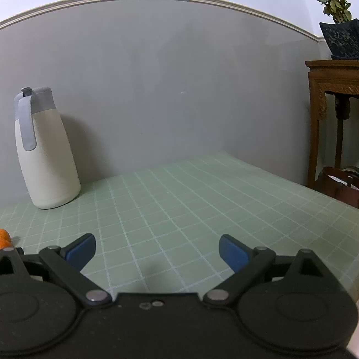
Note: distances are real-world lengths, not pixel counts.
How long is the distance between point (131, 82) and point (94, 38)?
0.553 ft

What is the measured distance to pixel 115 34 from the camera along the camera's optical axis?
0.43 metres

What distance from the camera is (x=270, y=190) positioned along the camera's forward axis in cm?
36.2

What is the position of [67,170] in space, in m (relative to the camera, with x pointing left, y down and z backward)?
(0.238, -0.022, -0.390)

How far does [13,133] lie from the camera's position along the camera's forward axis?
0.40 m

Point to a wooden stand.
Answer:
[339, 133]

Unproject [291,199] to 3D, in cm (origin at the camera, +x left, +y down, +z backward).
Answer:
(-19.6, 3.2, -32.0)

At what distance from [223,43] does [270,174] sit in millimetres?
450

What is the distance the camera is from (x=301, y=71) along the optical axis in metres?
0.72

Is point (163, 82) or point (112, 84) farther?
point (163, 82)

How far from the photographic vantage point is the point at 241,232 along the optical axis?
257mm

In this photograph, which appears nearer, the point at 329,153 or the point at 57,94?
the point at 57,94

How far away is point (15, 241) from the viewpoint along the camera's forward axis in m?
0.27

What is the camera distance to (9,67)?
339 mm

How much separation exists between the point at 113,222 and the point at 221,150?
1.456ft

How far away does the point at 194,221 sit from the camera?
0.30m

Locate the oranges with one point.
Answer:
(0,237)

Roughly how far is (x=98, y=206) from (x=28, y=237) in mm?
153

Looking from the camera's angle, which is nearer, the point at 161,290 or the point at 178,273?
the point at 161,290
